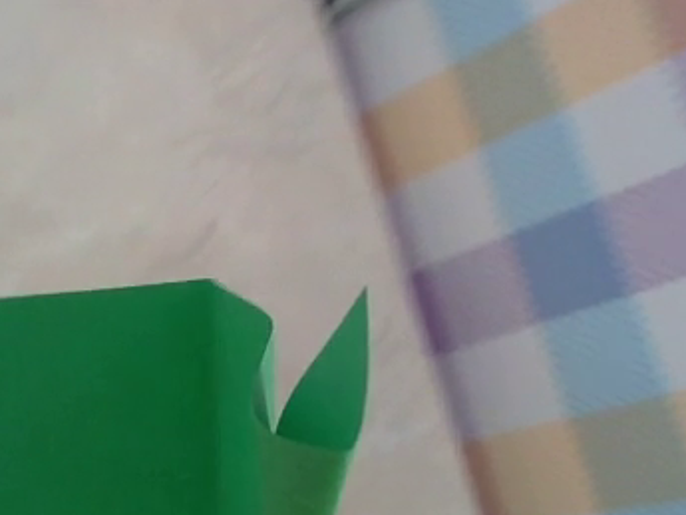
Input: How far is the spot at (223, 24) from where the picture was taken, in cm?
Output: 62.4
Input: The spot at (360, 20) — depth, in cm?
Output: 83.9
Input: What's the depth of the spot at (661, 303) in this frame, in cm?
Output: 68.4
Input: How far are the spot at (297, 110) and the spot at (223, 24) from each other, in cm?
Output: 9.4
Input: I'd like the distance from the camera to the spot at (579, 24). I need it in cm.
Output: 72.2
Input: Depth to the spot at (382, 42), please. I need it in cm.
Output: 82.7
